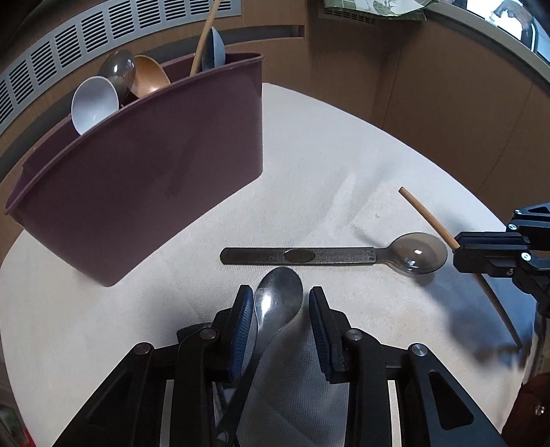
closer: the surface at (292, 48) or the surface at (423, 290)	the surface at (423, 290)
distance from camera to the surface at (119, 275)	12 centimeters
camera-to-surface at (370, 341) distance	7 centimeters
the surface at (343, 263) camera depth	14 centimeters
